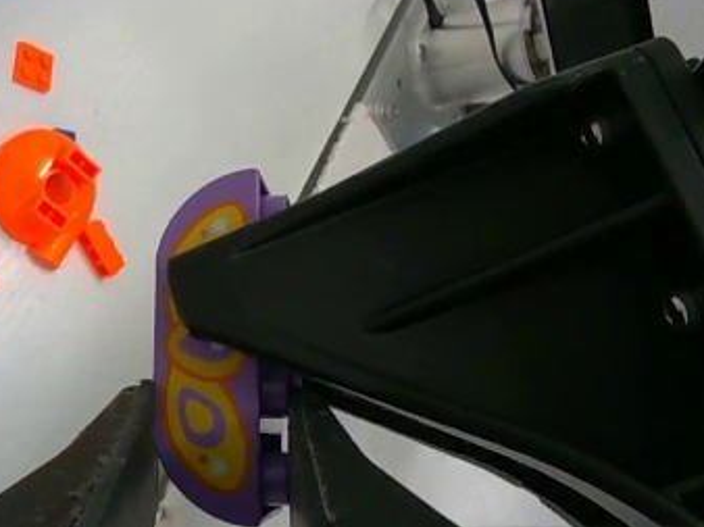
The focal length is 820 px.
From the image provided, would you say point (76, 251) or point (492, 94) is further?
point (492, 94)

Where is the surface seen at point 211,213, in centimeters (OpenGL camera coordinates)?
(-2.6, 0.9, -14.7)

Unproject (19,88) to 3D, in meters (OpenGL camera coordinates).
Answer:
(-0.132, 0.070, -0.316)

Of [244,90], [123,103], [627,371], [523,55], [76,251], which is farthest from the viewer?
[523,55]

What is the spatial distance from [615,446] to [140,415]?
2.86 inches

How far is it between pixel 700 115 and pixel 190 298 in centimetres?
8.3

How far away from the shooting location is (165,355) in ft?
0.468

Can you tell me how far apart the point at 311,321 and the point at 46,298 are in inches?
8.68

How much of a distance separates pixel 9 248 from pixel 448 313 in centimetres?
23.1

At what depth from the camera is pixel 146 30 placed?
1.238 ft

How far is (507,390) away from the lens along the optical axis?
5.04 inches

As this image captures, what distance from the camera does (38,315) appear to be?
1.036ft

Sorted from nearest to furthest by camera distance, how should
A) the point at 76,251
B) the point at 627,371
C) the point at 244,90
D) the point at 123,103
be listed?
the point at 627,371 → the point at 76,251 → the point at 123,103 → the point at 244,90

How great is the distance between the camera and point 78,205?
1.047 feet

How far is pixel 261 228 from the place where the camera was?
138 millimetres

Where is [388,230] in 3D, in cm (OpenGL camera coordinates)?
(0.6, 0.5, -13.5)

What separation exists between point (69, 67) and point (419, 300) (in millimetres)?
260

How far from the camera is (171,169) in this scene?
15.13 inches

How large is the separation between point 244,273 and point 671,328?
6.7cm

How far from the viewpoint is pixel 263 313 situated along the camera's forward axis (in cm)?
13.5

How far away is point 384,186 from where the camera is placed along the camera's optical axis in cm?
13.4

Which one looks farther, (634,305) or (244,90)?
(244,90)

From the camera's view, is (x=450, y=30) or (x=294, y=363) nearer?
(x=294, y=363)
